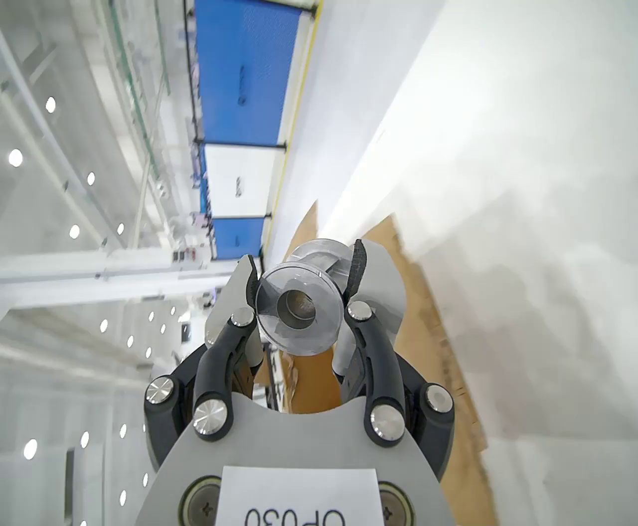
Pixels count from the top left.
depth to the point at (517, 249):
213 mm
the point at (256, 42) or the point at (403, 43) in front:
the point at (403, 43)
straight-line distance the point at (216, 114) to the point at (403, 43):
2249 mm
the point at (497, 166) distance from lens:
225 mm
nearer item, the point at (216, 114) vs the point at (212, 182):
the point at (216, 114)
the point at (459, 126) range from camera:
260 mm
